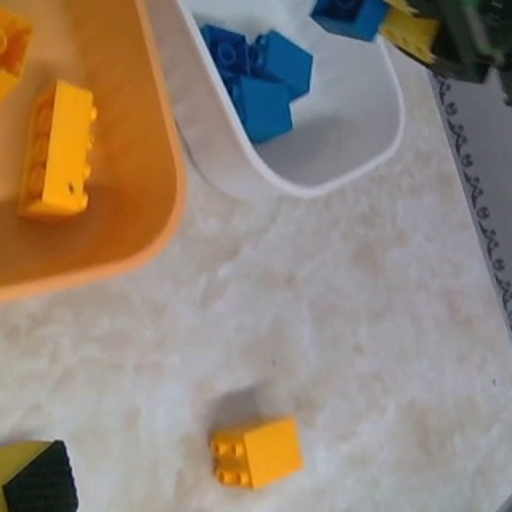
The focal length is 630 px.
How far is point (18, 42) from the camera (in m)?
0.291
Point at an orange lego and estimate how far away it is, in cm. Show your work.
Location: (257, 456)
Opposite edges: (215, 463), (299, 447)
Size in pixels = √((299 - 215)² + (463 - 447)²) = 86 px
Physical size ≈ 4.9 cm
Depth = focal length × physical size / size in pixels = 630 × 4.9 / 86 = 35.9 cm
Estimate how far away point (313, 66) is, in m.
0.482
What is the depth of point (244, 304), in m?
0.405
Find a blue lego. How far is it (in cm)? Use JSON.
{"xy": [345, 8], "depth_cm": 31.8}
